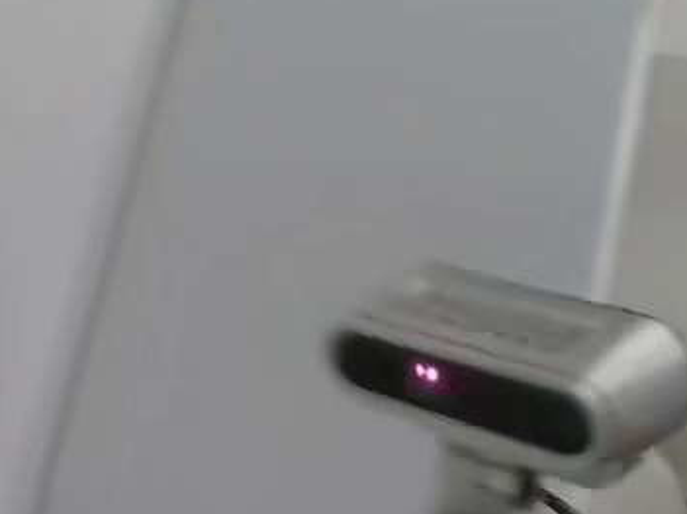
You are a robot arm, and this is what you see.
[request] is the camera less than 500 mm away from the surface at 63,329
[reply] No.
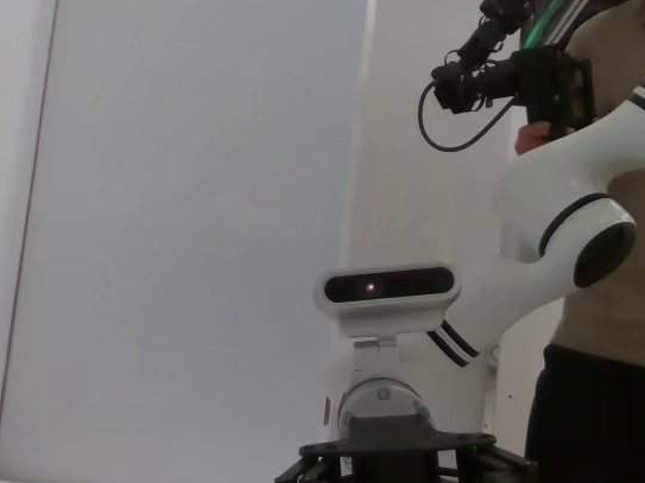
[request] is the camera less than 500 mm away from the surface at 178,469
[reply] No.
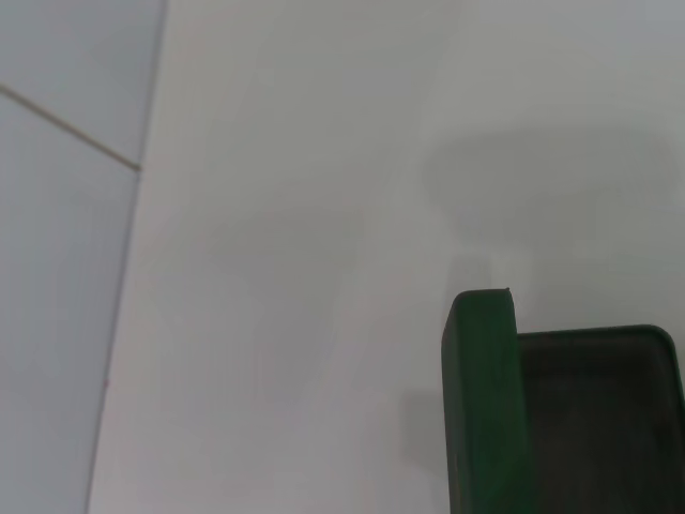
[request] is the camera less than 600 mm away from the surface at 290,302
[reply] Yes.
